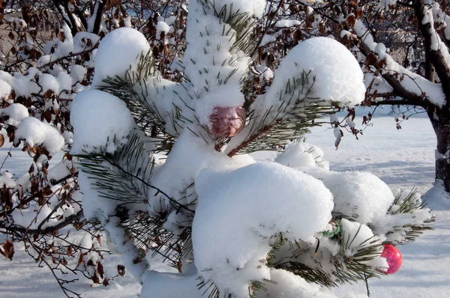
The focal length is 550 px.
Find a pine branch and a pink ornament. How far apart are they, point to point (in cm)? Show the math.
Pine branch: at (284, 118), depth ≈ 105.5 cm
Pink ornament: at (227, 121), depth ≈ 102.2 cm
Offset across the image ≈ 10.9 cm
Depth offset = 105.5 − 102.2 = 3.3 cm
Total distance = √(offset across the image² + depth offset²) = √(10.9² + 3.3²) = 11.4 cm
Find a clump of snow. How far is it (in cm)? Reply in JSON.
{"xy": [325, 73], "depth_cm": 98.4}
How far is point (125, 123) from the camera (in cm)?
110.5
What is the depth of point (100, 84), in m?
1.183
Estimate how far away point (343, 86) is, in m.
0.977
